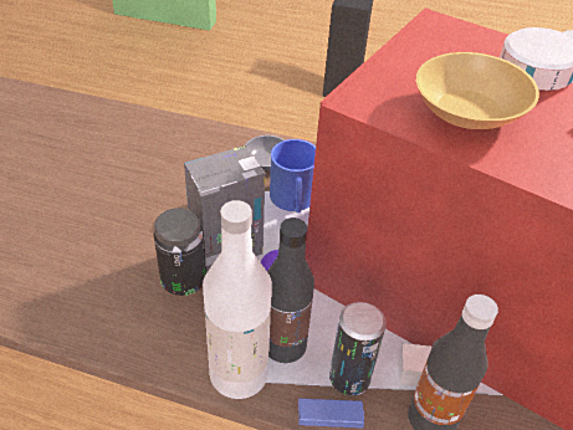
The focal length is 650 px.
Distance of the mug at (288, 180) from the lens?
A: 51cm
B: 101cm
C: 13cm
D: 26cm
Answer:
B: 101cm
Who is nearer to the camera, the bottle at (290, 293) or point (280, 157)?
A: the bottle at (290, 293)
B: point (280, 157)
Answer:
A: the bottle at (290, 293)
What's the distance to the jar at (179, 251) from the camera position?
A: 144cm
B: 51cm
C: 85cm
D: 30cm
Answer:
C: 85cm
